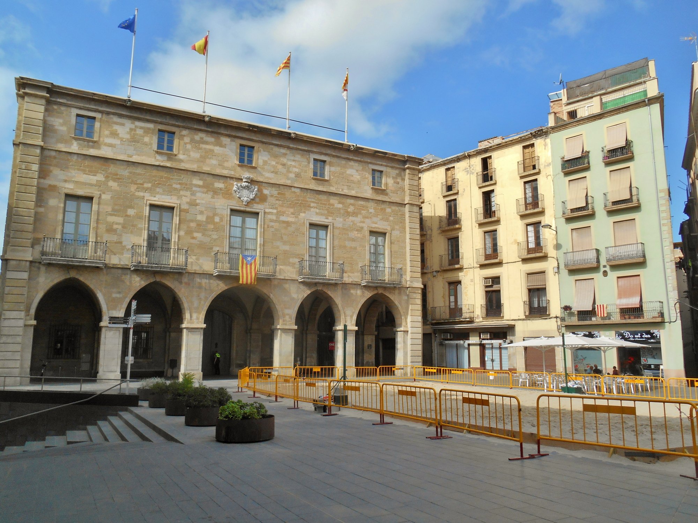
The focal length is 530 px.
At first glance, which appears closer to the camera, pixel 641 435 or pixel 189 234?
pixel 641 435

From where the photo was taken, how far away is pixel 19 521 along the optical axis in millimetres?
5082

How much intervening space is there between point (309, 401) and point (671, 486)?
950 centimetres

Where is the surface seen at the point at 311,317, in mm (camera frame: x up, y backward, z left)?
(-3349, -31594, 2229)

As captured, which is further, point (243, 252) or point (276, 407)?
point (243, 252)

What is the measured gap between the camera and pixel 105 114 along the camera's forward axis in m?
23.6

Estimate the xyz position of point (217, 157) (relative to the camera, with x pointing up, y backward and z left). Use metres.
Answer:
(5.07, -25.81, 6.38)

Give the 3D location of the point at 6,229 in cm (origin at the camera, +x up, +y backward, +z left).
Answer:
(127, -2119, 1364)

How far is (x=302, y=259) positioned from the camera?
2720 cm

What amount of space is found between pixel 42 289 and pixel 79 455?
15456mm

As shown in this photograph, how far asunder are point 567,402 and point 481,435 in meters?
7.16

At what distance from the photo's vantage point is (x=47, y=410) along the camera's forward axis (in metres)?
15.1

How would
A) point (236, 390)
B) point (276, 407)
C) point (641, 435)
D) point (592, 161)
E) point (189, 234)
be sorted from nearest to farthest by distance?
point (641, 435) → point (276, 407) → point (236, 390) → point (189, 234) → point (592, 161)

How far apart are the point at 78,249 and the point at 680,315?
27.7m

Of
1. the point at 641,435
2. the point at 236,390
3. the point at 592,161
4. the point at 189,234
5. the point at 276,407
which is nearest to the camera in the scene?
the point at 641,435

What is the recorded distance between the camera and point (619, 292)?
27453mm

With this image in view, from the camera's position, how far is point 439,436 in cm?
966

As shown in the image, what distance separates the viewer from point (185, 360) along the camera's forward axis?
2378 cm

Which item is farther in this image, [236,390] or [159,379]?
[236,390]

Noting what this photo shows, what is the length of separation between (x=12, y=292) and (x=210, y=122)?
1138 centimetres

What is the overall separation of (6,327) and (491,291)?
25.2 metres

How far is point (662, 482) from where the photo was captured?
646 centimetres

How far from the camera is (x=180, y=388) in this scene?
42.9 feet
